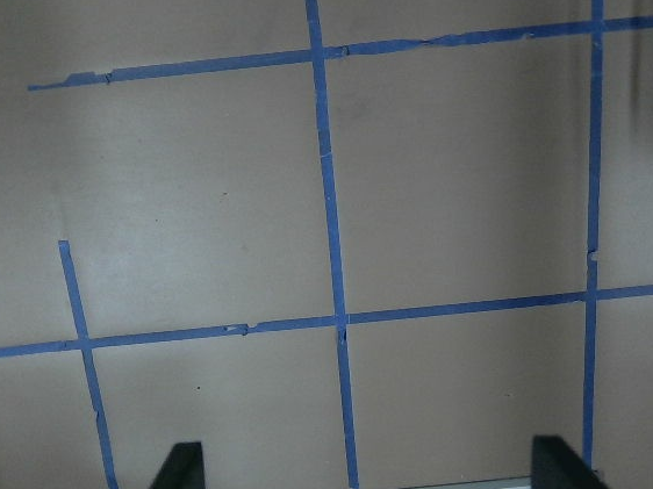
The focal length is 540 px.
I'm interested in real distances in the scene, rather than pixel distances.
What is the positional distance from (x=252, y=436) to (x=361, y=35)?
1.291ft

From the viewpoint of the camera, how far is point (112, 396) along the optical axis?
0.531 meters

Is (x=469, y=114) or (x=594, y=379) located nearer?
(x=469, y=114)

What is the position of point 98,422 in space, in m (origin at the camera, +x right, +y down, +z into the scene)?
(-0.229, 0.178, 0.537)

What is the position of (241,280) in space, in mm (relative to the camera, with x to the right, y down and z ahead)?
(-80, 34, 506)

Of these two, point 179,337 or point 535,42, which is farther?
point 179,337

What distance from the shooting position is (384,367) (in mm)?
528

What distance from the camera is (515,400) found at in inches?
21.16

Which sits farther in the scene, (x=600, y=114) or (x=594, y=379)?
(x=594, y=379)

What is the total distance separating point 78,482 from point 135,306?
20.8 centimetres

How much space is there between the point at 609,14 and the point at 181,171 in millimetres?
390

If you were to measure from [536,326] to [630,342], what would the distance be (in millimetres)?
95

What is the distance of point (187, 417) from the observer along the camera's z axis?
0.537m

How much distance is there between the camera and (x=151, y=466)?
548 millimetres

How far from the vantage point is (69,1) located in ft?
1.480

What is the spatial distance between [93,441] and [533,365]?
0.447 meters

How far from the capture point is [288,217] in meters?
0.493

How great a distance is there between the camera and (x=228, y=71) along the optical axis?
0.465 meters

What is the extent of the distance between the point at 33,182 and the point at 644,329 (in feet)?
1.930

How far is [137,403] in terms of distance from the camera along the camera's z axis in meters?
0.532

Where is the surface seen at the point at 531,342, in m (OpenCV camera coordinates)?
(0.199, 0.095, 0.524)
